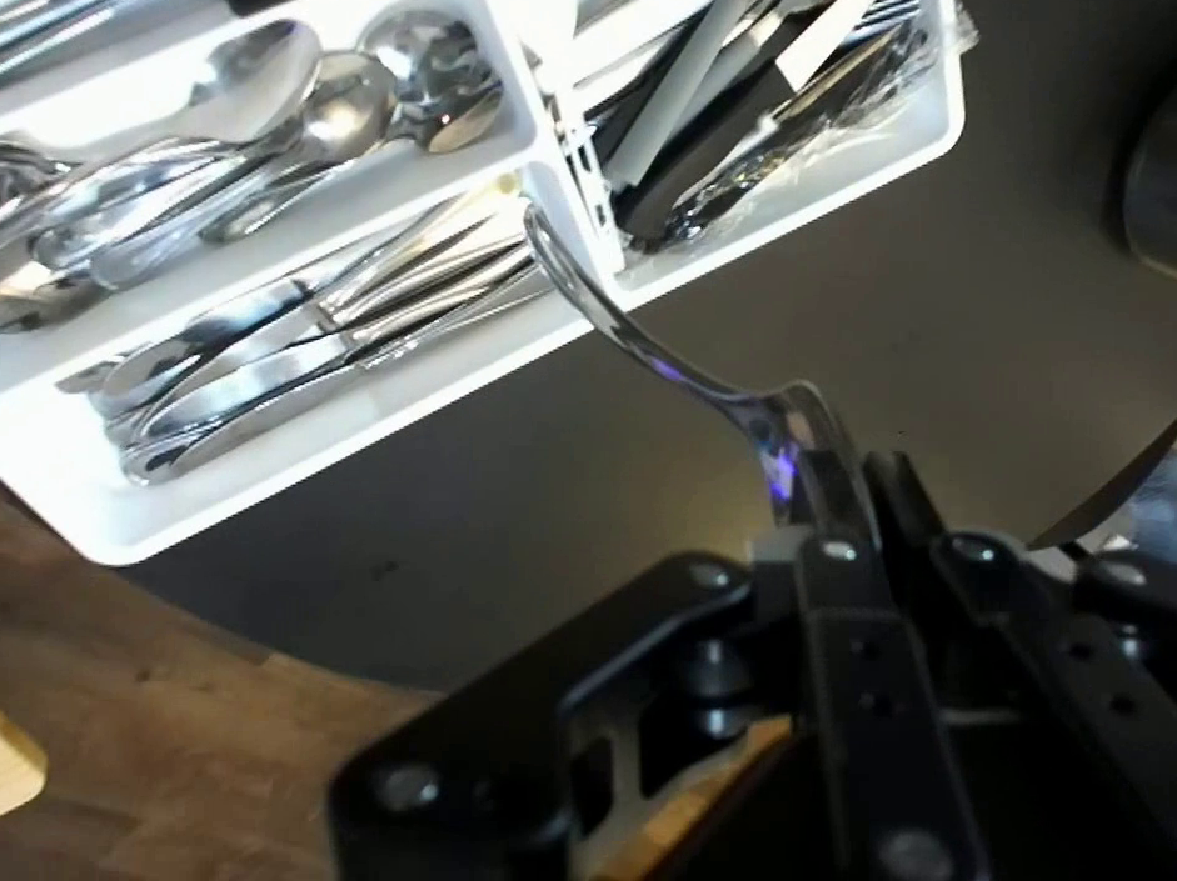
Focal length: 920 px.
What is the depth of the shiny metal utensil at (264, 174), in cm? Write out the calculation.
Real size: about 14.5 cm
Endpoints: (143, 280), (387, 69)
Size in the image = sqrt((387 - 143)^2 + (280 - 69)^2) = 323 px
Distance = focal length * real size / size in the image = 920 * 14.5 / 323 = 41.3 cm
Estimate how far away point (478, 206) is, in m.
0.456
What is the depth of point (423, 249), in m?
0.454
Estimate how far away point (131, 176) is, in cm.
38.7
